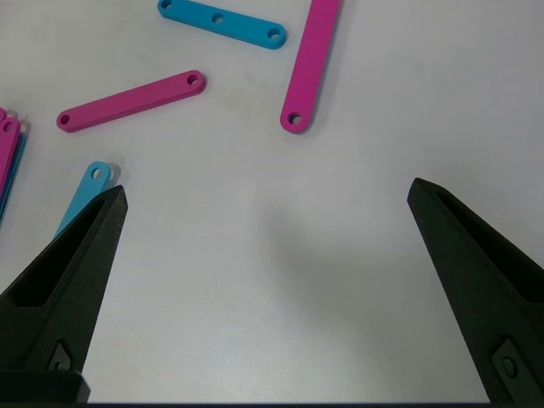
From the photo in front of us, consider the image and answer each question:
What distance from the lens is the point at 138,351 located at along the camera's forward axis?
23.6 centimetres

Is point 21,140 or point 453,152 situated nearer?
point 453,152

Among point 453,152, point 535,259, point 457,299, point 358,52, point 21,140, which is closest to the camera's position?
point 457,299

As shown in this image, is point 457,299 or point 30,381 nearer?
point 30,381

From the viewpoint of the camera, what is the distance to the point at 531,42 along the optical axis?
10.04 inches

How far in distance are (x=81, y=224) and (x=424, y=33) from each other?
264 millimetres

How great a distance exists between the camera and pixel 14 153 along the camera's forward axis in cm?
29.0

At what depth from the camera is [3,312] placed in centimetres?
7.0

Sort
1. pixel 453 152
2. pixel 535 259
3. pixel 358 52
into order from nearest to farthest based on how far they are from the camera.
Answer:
pixel 535 259 < pixel 453 152 < pixel 358 52

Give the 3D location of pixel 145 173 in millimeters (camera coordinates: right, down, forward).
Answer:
(-96, -23, 271)

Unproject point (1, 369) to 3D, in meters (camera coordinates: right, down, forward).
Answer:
(-0.047, 0.029, 0.060)

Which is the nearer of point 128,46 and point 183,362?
point 183,362

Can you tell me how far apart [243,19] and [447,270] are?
0.252 m

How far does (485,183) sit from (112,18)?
32.2 centimetres

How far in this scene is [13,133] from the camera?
0.286 m

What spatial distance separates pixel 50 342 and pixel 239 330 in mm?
171

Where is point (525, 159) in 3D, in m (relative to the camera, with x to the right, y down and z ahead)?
(0.152, -0.027, 0.236)

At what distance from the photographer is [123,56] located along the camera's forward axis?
0.998ft

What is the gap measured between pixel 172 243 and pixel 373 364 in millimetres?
148

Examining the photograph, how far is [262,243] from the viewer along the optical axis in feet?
0.801

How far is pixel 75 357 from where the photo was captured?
8.1 cm

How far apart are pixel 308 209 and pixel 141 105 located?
153 mm

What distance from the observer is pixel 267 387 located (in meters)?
0.220
